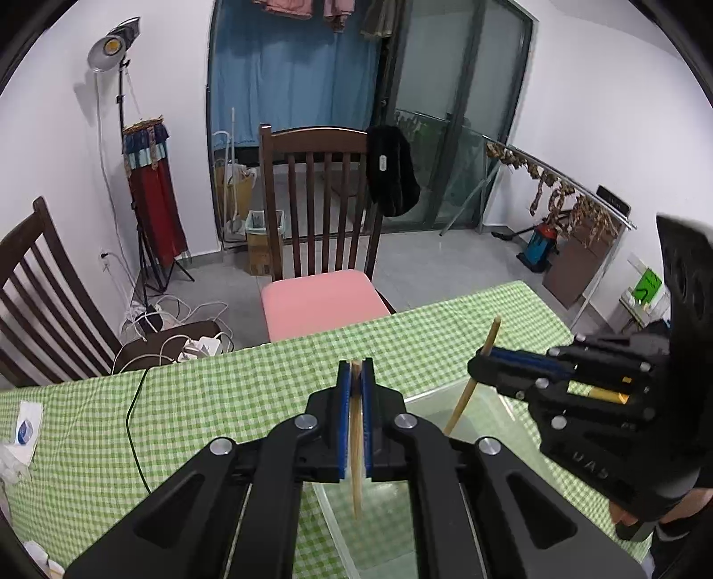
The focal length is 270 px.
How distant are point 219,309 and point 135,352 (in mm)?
714

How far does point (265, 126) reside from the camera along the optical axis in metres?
0.596

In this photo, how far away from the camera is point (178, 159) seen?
3.492ft

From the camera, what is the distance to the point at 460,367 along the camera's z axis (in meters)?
0.402

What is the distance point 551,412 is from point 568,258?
2.276 m

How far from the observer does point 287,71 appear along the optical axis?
1846 millimetres

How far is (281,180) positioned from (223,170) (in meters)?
0.609

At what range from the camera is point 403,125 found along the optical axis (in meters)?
1.592

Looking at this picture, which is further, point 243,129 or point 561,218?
point 243,129

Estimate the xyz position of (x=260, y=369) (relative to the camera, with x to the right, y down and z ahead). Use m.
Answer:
(-0.130, 0.097, 0.362)

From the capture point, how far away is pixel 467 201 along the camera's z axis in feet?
6.727

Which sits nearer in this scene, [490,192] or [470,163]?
[470,163]

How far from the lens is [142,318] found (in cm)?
106.3

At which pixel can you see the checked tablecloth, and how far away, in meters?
(200,402), 0.309 meters

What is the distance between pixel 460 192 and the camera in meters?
2.140

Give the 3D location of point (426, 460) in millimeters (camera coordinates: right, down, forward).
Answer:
(21, 45, 65)

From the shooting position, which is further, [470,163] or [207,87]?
[470,163]

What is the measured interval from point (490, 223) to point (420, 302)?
60.52 inches
